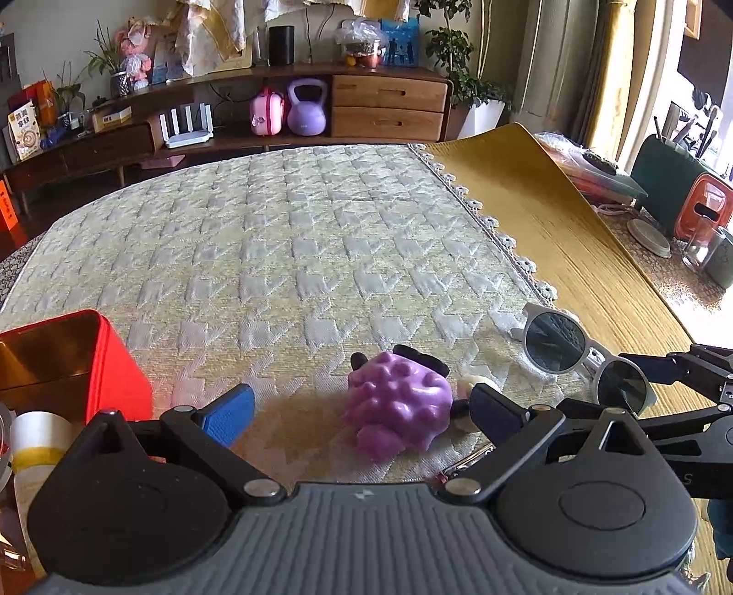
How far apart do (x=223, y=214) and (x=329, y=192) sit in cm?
11.4

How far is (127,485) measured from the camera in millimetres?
48

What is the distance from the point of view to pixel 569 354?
196 mm

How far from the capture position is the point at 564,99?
117.9cm

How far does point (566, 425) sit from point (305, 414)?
13.4 centimetres

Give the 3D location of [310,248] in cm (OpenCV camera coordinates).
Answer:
(-4.4, -4.7, 28.1)

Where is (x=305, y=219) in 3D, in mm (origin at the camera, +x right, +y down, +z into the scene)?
(-54, -81, 312)

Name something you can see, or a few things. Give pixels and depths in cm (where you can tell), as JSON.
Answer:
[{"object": "sunglasses", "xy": [582, 357], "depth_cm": 19.2}, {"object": "tape roll", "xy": [39, 435]}, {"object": "red tin box", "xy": [60, 362]}, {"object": "purple bumpy toy", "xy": [397, 408], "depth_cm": 13.9}, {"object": "purple kettlebell", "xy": [306, 110], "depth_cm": 129.7}]

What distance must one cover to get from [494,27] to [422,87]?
540 millimetres

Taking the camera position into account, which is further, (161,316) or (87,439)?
(161,316)

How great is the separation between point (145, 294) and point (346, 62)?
1596 millimetres

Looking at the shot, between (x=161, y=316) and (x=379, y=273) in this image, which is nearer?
(x=161, y=316)

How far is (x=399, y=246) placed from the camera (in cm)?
29.0

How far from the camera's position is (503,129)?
449mm

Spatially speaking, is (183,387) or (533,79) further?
(533,79)

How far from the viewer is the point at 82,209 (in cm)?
32.1

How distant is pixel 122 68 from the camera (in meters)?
1.067

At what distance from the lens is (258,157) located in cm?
41.7
